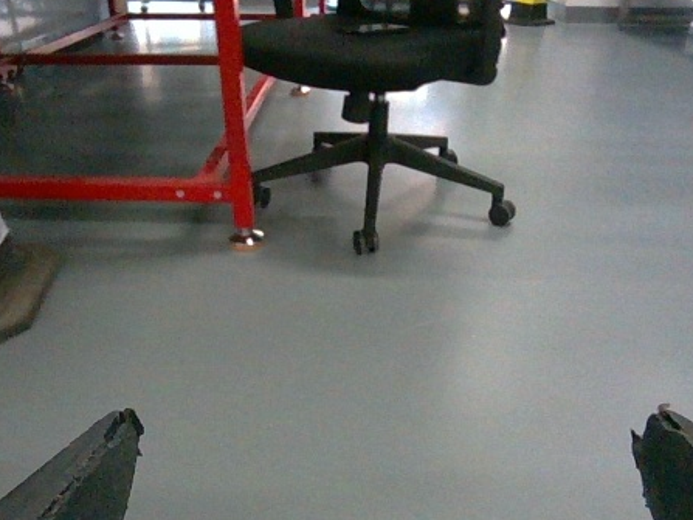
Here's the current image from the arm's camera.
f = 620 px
Input: Please estimate how far point (x=408, y=33) lies from point (x=343, y=148). I need it in m.
Output: Approx. 0.31 m.
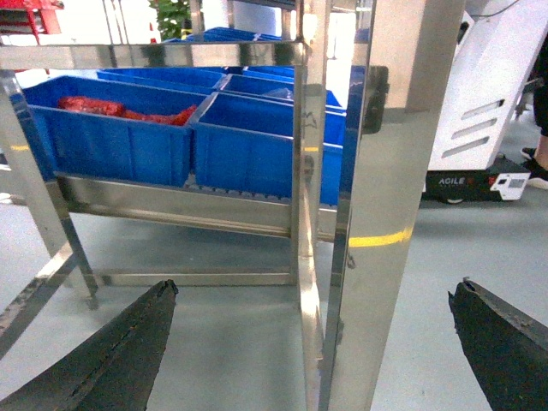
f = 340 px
Input: Please estimate how far point (x=151, y=275) lies from point (x=78, y=262). I need it in m.
Output: Approx. 0.18 m.
